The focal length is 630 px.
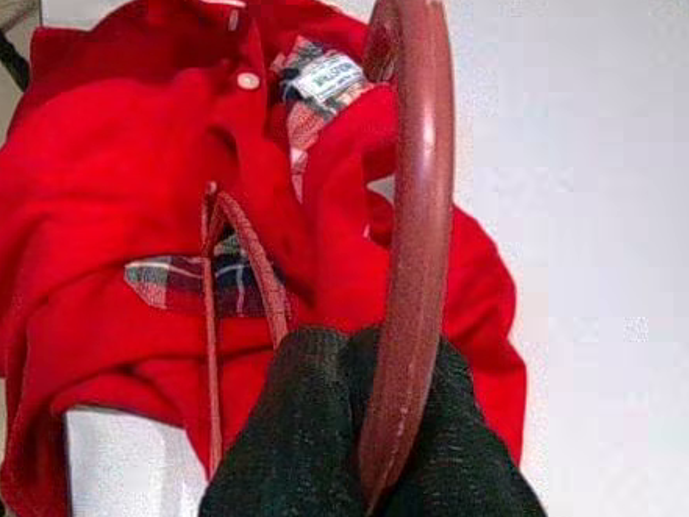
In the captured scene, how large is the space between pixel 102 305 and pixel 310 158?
12.8 cm

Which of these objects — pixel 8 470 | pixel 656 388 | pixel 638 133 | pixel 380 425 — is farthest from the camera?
pixel 638 133

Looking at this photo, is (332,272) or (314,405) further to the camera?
(332,272)

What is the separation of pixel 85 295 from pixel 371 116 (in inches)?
6.59

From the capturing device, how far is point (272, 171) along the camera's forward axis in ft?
1.024

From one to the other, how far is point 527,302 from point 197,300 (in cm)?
17.7

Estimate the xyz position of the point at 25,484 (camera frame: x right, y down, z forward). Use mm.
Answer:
(-127, 90, 237)

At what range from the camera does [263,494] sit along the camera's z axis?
0.058 metres

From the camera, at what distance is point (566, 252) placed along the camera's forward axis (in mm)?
377

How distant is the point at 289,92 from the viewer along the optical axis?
33.5 centimetres

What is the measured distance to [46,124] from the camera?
0.282 meters

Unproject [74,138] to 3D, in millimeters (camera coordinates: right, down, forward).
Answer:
(-125, -56, 284)

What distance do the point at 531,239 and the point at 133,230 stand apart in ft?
0.739

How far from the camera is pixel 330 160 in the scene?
1.034 ft

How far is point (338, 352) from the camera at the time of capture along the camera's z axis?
78mm

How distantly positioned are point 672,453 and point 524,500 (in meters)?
0.295

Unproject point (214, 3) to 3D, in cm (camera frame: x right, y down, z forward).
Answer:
(-7.6, -14.8, 36.6)

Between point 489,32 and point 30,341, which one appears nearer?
point 30,341

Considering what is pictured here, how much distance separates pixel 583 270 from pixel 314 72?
0.190m

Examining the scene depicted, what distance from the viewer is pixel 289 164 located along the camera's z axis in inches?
12.66

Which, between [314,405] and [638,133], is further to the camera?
[638,133]

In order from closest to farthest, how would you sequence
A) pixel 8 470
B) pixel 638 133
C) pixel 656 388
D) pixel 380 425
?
pixel 380 425
pixel 8 470
pixel 656 388
pixel 638 133

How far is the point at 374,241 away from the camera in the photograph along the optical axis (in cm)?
30.6
